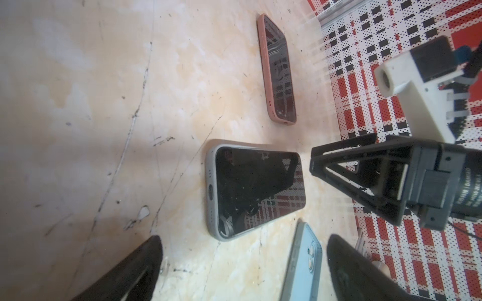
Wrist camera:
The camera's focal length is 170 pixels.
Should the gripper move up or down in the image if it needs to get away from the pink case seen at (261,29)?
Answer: down
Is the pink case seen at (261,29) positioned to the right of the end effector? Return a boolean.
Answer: true
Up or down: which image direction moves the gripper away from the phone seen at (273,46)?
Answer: down
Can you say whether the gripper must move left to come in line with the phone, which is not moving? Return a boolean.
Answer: false
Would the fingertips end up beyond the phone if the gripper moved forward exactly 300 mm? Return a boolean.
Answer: true
